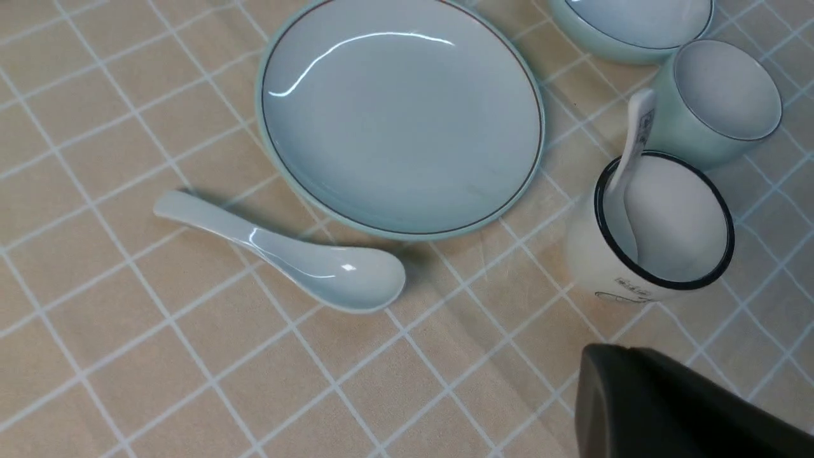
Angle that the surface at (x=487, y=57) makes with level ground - 24°
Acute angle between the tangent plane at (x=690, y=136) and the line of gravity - 6°
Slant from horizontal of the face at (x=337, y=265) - 25°
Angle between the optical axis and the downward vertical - 25°
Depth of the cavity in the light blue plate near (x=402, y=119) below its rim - 14 millimetres
